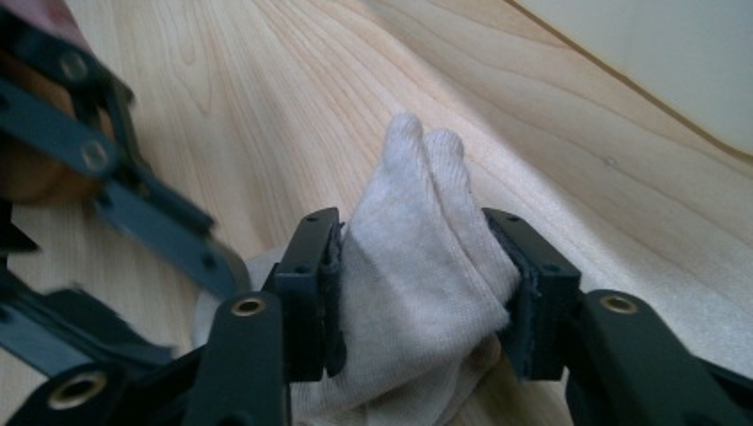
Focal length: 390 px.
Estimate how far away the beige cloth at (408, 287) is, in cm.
7.7
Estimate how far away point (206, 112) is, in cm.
18.9
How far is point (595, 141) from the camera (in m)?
0.117
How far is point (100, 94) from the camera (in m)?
0.101
